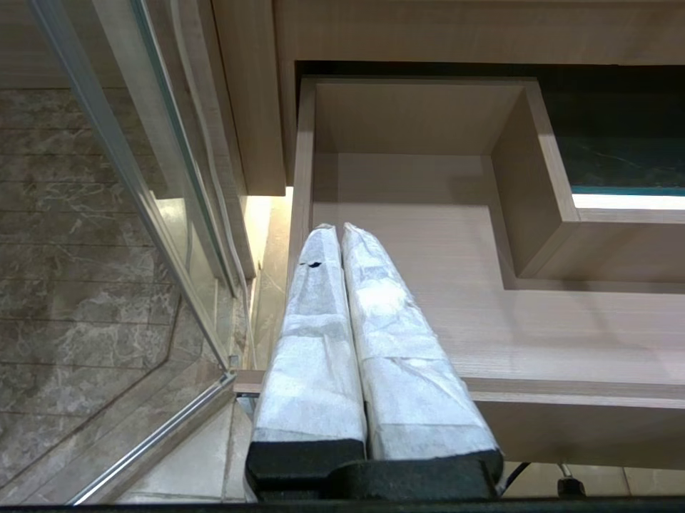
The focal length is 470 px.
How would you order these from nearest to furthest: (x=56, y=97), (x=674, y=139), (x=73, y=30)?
(x=73, y=30) < (x=674, y=139) < (x=56, y=97)

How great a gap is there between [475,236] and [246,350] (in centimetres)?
40.3

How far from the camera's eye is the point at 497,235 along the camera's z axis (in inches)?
23.80

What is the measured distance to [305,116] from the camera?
526 mm

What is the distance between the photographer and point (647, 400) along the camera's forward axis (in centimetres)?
31.1

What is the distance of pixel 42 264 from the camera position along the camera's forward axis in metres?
0.80

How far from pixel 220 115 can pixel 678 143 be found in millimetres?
701

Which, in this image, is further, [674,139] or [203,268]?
[674,139]

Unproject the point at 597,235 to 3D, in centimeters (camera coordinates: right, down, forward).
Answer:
(26.1, -2.1, 50.8)

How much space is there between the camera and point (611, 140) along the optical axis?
0.77 meters

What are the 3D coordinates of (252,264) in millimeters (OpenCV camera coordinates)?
(-148, 14, 759)

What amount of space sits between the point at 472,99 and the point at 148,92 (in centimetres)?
38.5

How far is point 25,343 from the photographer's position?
2.337 ft

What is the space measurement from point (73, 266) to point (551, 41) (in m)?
0.80

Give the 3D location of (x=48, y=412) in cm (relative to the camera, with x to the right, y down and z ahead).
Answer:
(-44.0, 23.4, 65.7)

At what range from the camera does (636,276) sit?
57.4cm

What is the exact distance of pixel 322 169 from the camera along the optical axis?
649mm

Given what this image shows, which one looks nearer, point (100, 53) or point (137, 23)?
point (100, 53)

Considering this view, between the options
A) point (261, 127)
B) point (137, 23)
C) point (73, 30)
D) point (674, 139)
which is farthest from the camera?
point (674, 139)

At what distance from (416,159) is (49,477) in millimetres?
678

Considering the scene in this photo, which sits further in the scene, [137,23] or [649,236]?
[649,236]

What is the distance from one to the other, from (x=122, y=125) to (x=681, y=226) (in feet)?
1.72

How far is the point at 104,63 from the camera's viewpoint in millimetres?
286
